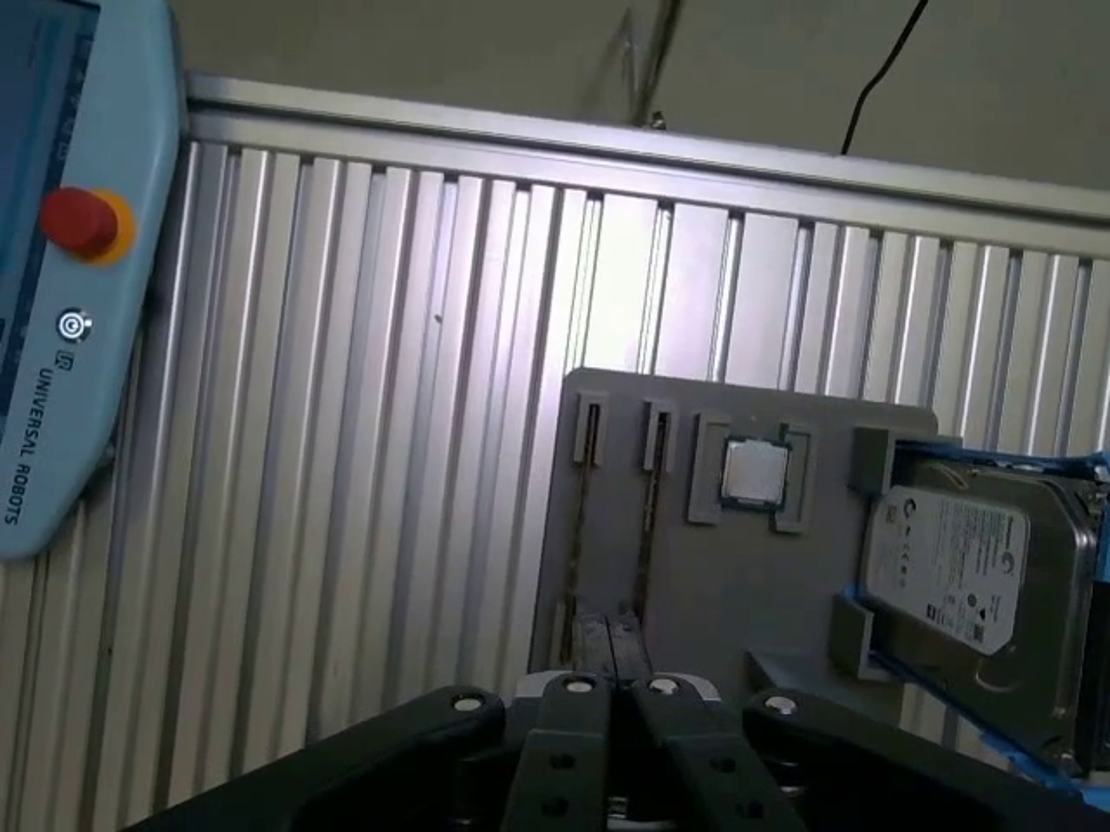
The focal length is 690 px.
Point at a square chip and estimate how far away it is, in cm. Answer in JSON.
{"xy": [750, 468], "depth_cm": 36.1}
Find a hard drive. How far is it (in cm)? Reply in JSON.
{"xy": [972, 579], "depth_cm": 27.9}
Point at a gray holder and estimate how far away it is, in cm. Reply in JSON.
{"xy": [694, 590], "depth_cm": 37.3}
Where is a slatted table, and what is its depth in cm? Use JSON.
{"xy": [347, 520], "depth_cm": 37.6}
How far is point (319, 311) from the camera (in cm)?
37.6
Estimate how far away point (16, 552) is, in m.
0.34
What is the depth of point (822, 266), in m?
0.38
